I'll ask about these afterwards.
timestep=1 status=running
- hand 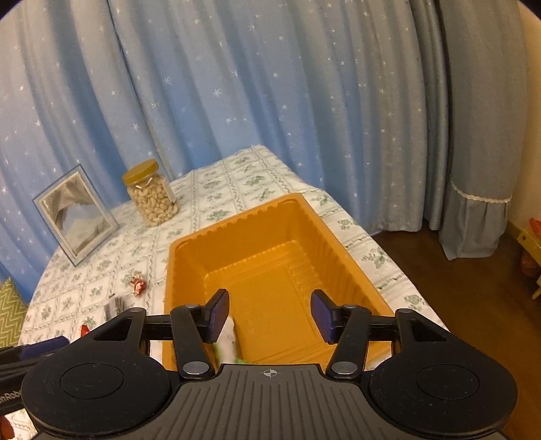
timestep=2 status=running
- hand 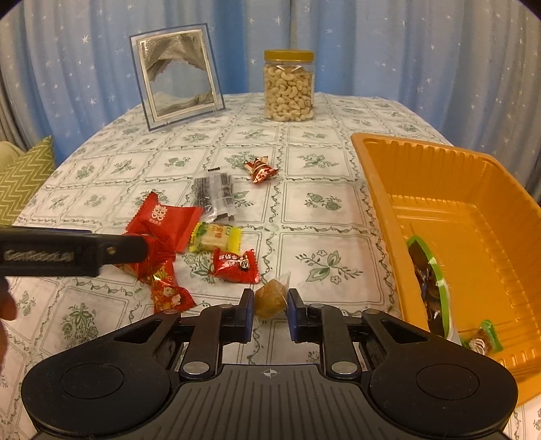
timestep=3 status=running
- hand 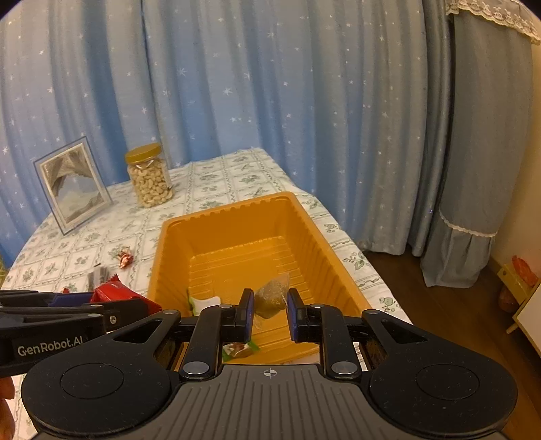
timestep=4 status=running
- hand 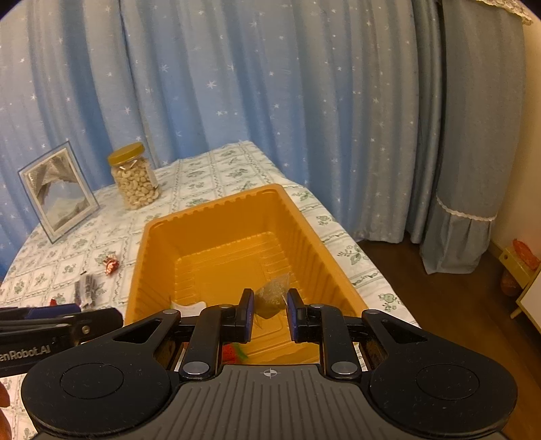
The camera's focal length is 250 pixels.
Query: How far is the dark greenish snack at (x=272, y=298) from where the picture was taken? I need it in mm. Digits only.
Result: 136
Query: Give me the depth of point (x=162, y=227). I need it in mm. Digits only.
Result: 350
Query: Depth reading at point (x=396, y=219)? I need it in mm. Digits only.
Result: 1254
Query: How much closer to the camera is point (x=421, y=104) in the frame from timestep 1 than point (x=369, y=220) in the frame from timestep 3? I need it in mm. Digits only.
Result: 441
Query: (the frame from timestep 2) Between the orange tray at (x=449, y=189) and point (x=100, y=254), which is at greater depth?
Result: orange tray at (x=449, y=189)
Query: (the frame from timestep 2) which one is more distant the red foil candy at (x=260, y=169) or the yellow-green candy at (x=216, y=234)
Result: red foil candy
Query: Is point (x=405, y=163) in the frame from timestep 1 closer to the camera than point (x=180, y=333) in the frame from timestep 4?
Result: No.
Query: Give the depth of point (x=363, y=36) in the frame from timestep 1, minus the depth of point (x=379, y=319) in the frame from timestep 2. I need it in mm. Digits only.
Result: 643
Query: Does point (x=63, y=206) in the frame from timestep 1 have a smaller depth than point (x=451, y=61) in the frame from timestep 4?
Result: Yes.
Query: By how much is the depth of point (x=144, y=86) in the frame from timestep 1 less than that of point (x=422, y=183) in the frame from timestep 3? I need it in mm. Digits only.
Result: 495
